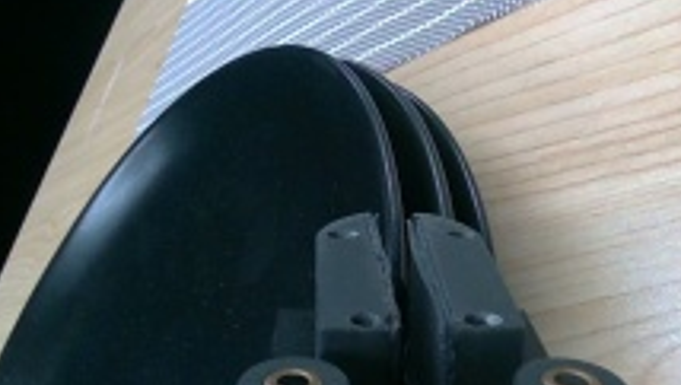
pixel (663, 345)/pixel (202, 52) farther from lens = pixel (202, 52)
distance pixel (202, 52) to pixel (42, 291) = 19 centimetres
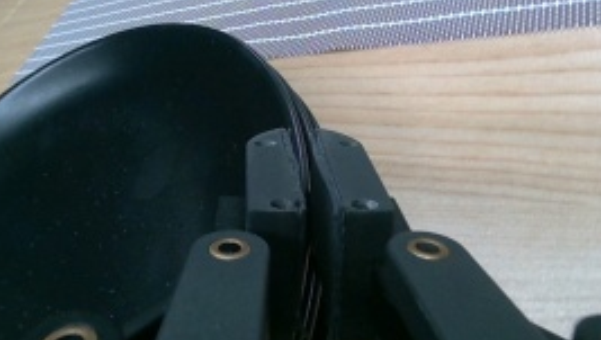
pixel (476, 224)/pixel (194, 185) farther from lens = pixel (194, 185)
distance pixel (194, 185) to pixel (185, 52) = 5 centimetres
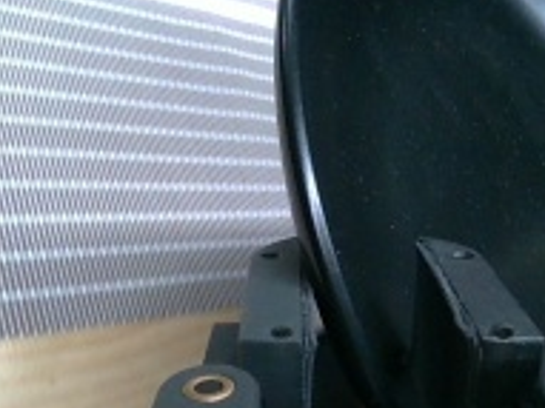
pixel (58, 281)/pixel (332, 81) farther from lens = pixel (58, 281)
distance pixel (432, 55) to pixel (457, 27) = 2 centimetres
